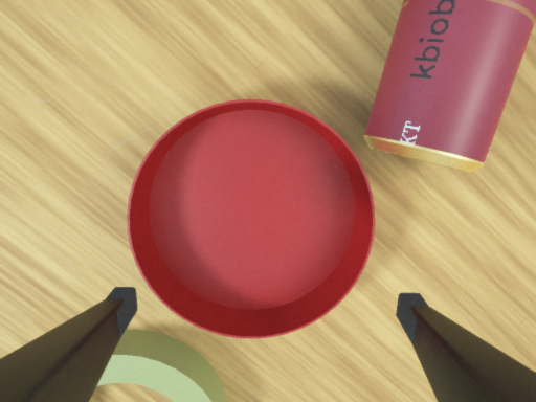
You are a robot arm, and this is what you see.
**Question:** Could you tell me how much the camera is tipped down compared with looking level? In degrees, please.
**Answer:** 78

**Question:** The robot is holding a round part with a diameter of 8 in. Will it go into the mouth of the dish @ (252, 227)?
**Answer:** No

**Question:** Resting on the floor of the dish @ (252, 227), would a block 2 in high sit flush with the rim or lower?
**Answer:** No

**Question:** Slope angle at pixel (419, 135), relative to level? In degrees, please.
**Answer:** 28

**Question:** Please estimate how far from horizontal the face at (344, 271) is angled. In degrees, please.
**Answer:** 83

